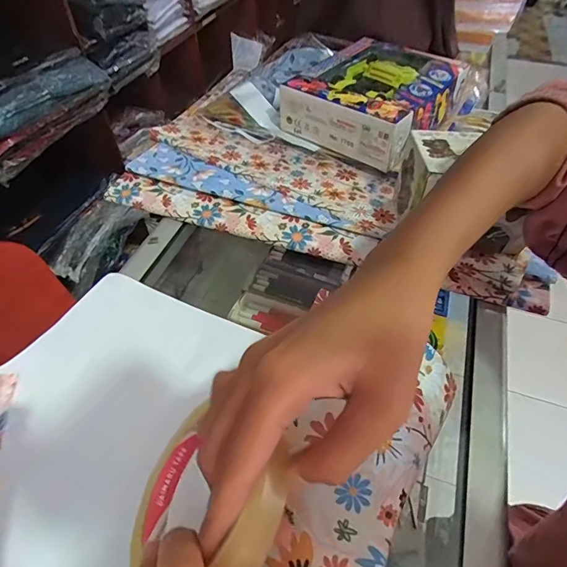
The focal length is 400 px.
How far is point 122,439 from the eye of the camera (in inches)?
13.48

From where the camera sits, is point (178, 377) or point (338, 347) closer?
point (338, 347)

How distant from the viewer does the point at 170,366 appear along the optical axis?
14.72 inches

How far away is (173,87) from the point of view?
1.456 metres

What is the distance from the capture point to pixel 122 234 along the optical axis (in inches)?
44.88

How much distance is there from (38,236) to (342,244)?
956 mm

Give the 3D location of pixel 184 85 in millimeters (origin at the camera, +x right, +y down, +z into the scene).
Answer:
(-357, -710, 1455)

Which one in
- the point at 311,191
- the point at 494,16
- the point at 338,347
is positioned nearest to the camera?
the point at 338,347

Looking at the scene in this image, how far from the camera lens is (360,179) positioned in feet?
1.653

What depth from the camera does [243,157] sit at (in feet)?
1.741

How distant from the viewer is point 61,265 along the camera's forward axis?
945mm

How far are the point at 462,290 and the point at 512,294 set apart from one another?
4.5 cm

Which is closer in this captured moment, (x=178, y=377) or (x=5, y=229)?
(x=178, y=377)

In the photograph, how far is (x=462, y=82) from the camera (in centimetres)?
54.7

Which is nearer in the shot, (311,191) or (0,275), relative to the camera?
(311,191)

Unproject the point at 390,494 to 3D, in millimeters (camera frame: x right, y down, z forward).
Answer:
(53, 105, 202)

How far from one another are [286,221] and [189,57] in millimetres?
1198

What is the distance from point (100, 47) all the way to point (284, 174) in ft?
2.421

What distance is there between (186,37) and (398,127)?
1.133 meters

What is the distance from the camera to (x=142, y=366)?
0.371 metres

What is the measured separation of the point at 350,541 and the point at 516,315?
304 mm

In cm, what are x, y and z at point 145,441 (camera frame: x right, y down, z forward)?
(-11.8, 13.5, 34.7)

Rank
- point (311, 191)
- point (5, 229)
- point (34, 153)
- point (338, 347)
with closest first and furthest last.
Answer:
point (338, 347)
point (311, 191)
point (34, 153)
point (5, 229)
